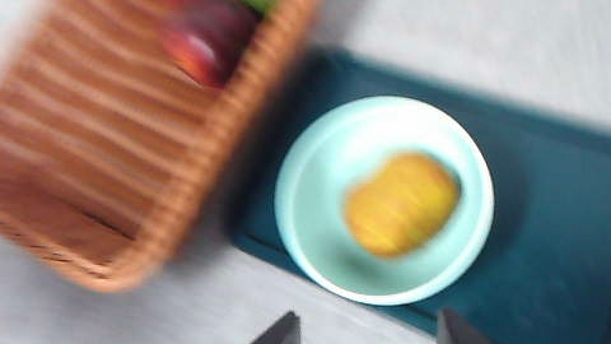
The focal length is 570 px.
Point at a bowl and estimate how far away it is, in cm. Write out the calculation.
Position in the image: (340, 149)
Opposite edges: (309, 276), (458, 126)
Span in the image = √((458 - 309)² + (276 - 126)²) = 211 px
Physical span ≈ 12.1 cm
Distance from the camera = focal length · physical span / span in the image = 570 · 12.1 / 211 = 32.7 cm
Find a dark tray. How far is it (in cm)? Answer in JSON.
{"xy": [555, 286], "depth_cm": 34.4}
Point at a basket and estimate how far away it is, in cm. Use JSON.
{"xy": [94, 149], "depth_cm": 44.4}
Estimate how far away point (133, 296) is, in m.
0.40
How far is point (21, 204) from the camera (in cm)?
40.2
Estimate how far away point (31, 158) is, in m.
0.44
